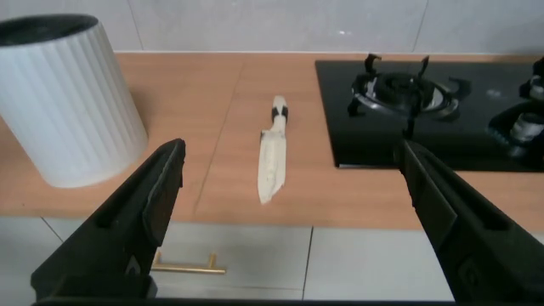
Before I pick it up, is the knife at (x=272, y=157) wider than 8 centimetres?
no

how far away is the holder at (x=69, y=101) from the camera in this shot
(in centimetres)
34.4 centimetres

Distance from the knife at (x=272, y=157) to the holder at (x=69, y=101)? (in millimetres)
273 millimetres

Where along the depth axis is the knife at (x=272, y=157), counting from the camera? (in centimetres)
42.0 centimetres

